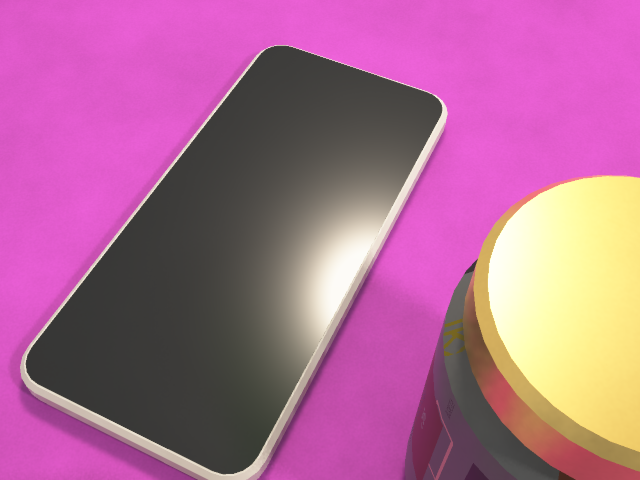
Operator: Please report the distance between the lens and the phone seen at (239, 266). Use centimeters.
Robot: 23.1 cm.
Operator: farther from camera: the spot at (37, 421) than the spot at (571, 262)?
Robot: Yes.
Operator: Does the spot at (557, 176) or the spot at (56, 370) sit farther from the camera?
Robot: The spot at (557, 176).
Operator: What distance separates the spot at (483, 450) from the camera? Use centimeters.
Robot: 13.2 cm.
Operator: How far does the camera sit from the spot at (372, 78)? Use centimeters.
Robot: 27.9 cm.
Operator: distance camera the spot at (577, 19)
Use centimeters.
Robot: 31.3 cm.
